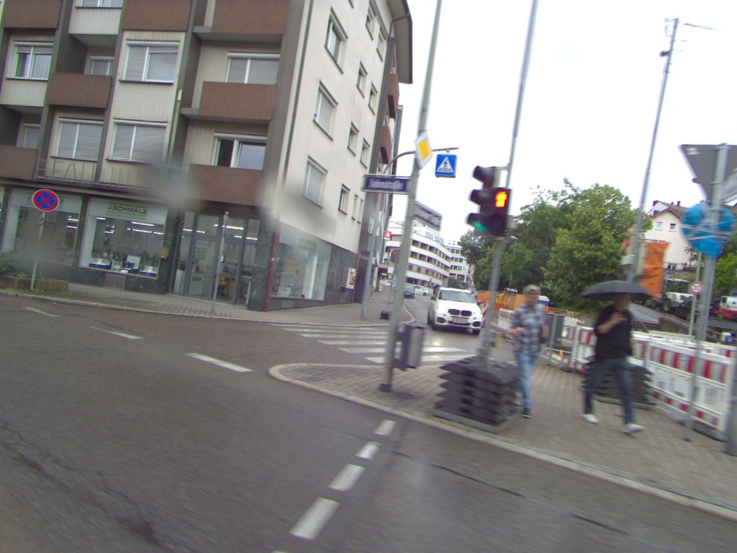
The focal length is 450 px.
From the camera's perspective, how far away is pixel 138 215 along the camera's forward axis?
59.0 feet

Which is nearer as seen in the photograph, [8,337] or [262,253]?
[8,337]

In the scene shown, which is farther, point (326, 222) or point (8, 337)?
point (326, 222)

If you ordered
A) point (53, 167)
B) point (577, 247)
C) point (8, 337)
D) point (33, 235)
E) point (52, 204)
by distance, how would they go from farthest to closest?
point (577, 247) > point (33, 235) > point (53, 167) > point (52, 204) > point (8, 337)

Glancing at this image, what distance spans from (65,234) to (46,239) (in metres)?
1.08

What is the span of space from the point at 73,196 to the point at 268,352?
14.8m

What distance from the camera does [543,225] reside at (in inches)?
1799

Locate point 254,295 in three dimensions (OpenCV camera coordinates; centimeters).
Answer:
(-399, 64, 1630)

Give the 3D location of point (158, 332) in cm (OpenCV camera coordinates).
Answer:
(-435, 112, 974)

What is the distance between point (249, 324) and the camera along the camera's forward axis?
1263cm

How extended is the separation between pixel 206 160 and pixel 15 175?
26.3 ft

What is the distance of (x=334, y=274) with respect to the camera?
22.8 meters

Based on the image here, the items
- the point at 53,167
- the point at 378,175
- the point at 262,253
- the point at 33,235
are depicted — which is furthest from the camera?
the point at 33,235

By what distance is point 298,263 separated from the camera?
74.7 ft

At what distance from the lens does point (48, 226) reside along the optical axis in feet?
84.0

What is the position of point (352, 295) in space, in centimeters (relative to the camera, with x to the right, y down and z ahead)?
(-86, 100, 2545)

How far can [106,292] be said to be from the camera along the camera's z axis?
16.1 m

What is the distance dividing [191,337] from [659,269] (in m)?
8.96

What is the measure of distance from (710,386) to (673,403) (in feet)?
3.08

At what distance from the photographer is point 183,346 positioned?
27.8ft

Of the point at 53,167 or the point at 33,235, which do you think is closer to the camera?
the point at 53,167

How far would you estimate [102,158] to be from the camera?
17840 mm

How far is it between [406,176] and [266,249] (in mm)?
10556
